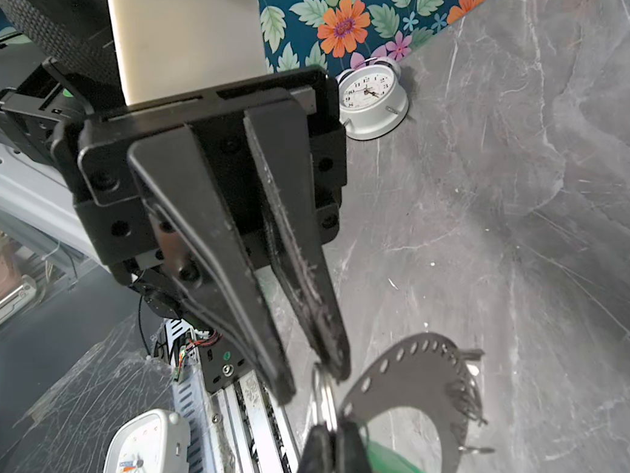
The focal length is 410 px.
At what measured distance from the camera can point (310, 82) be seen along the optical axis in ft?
0.524

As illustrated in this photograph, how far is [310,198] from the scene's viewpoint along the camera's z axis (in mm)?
122

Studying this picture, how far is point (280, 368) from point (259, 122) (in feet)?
0.237

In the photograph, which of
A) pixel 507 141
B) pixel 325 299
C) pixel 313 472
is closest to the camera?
pixel 313 472

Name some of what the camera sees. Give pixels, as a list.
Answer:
- keyring (415, 374)

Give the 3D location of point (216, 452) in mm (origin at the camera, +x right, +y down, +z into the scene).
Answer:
(-105, 217, 462)

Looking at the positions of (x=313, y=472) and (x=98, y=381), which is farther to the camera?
(x=98, y=381)

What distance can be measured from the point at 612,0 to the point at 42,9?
73.8 centimetres

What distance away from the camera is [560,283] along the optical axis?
403mm

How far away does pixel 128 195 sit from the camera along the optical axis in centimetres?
13.9

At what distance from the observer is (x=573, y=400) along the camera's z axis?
1.146 feet

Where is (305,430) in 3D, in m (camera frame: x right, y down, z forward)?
(-0.007, 0.185, 0.435)

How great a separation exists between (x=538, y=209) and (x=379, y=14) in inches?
18.75

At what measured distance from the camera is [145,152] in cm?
12.4

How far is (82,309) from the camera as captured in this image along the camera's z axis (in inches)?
27.50

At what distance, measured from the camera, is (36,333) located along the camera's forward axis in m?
0.714

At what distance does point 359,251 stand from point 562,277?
0.752 feet

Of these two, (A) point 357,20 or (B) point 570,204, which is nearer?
(B) point 570,204
